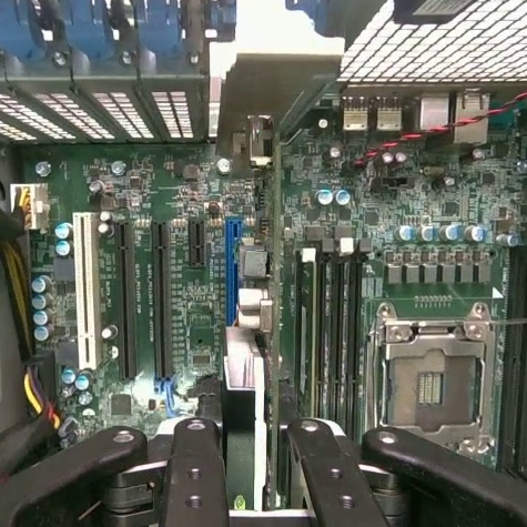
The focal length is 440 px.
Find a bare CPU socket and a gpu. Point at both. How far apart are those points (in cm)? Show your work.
Bare CPU socket: pixel (431, 377), depth ~ 25.5 cm
Gpu: pixel (244, 377), depth ~ 12.6 cm
Difference across the image ~ 12.2 cm
Depth difference = 25.5 - 12.6 = 12.9 cm
Total distance = sqrt(difference across the image**2 + depth difference**2) = sqrt(12.2**2 + 12.9**2) = 17.8 cm
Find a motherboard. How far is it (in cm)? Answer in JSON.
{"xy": [175, 205], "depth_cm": 24.5}
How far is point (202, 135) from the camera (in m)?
0.23
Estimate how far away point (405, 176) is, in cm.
23.3
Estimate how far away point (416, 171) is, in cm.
24.5
